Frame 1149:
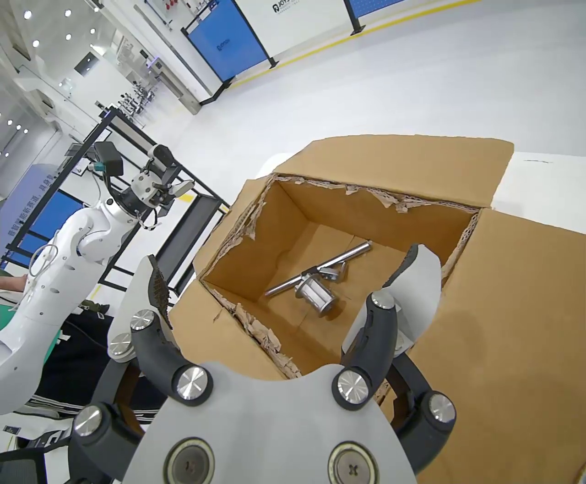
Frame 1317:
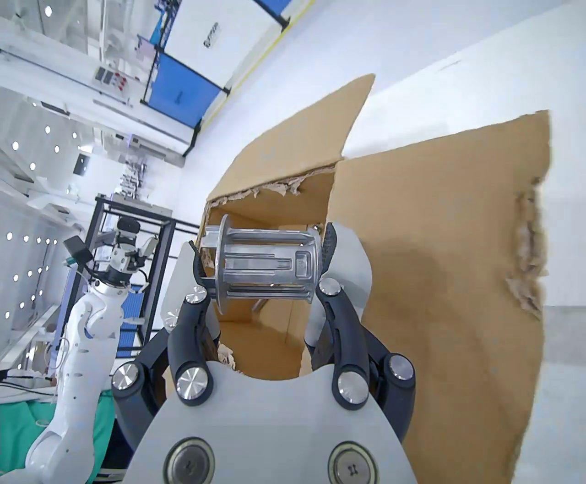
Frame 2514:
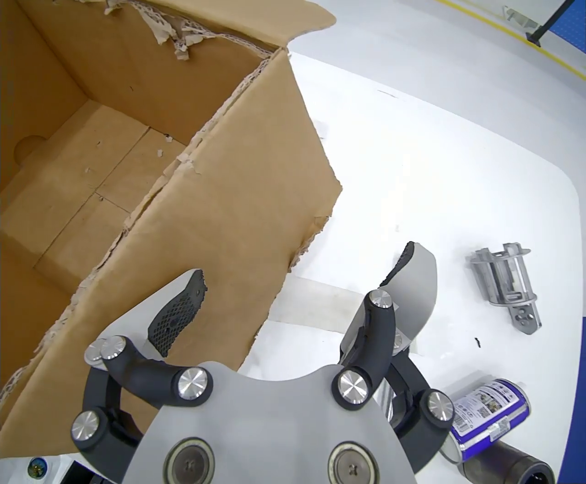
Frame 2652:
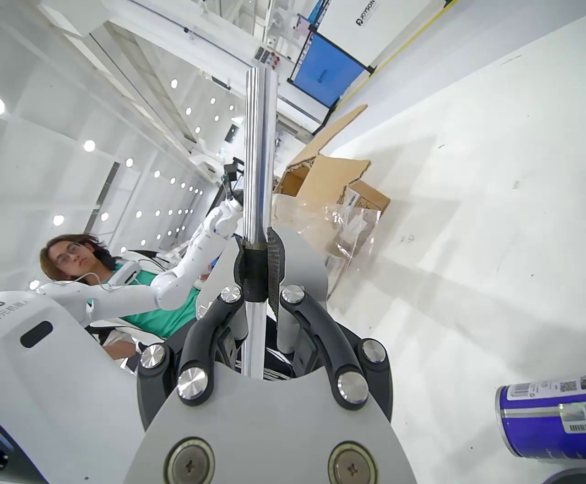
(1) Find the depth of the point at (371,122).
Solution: Approx. 239 cm
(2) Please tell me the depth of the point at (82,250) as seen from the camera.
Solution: Approx. 101 cm
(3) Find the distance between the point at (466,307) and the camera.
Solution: Approx. 21 cm
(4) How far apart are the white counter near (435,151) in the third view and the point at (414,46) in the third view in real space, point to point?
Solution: Approx. 172 cm
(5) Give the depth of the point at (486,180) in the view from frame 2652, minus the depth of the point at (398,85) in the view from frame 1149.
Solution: -127 cm
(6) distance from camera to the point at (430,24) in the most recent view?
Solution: Approx. 198 cm
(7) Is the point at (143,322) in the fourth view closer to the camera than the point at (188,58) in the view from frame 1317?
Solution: Yes
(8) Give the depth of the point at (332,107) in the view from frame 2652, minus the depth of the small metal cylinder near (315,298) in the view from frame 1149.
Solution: 405 cm
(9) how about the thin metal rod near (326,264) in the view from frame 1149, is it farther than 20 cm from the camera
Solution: Yes
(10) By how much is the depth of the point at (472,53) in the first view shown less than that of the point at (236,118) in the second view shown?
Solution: 164 cm
